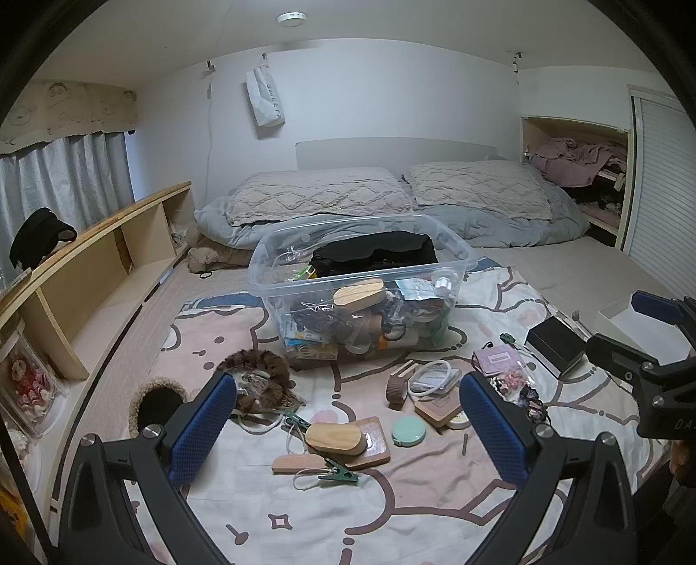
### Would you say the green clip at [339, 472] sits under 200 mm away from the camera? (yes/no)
No

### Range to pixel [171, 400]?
13.5 in

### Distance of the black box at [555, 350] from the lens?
15.1 in

